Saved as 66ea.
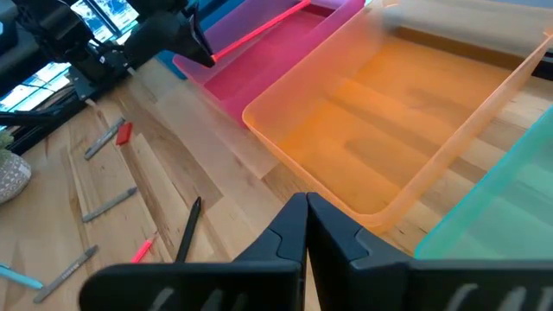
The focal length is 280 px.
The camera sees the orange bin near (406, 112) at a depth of 31.7 cm.
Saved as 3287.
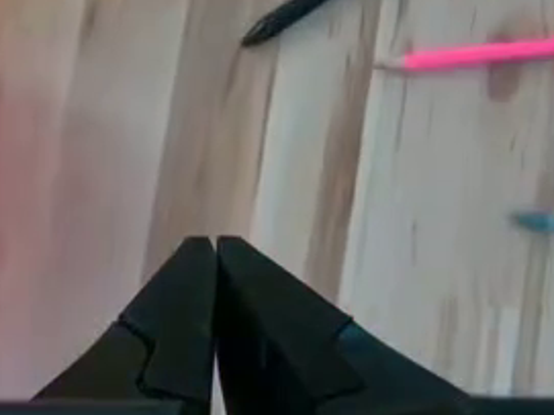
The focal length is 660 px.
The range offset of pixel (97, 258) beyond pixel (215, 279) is 18.4 cm.
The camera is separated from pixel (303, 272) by 30.0 cm.
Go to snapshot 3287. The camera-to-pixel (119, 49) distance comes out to 27.5 cm.
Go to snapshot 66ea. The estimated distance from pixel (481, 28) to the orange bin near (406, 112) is 11.7 cm.
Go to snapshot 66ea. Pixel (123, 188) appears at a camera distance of 40.8 cm.
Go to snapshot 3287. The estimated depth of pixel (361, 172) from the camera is 30.7 cm.
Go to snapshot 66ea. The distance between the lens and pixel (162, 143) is 43.7 cm.
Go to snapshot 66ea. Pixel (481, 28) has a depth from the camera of 30.0 cm.
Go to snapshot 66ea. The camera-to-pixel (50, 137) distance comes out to 57.6 cm.
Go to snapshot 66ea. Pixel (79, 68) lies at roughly 58.0 cm from the camera.
